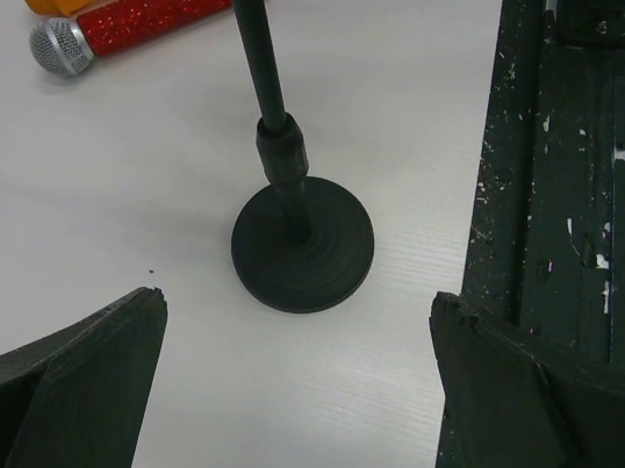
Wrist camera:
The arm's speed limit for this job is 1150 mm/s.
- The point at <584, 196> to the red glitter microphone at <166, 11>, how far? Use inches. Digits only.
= 15.8
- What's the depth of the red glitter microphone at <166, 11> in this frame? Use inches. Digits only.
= 16.9
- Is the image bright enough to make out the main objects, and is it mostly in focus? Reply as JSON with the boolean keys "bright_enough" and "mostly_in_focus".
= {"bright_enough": true, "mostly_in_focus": true}
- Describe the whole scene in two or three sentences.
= The view looks down on a pale surface where a dark pole rises from a round black base. A sparkly red microphone with a silver head lies at the top left beside something orange. Two dark gripper fingers reach in from the lower corners, and a worn dark surface with pale chips runs down the right side.
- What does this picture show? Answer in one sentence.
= A black stand with a round base is on a white surface, with a glittery red microphone near the top left and dark gripper fingers at the bottom.
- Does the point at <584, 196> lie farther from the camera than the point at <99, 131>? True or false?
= false
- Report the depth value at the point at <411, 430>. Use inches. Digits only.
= 11.7
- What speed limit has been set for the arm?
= The arm's speed limit is 1150 mm/s.
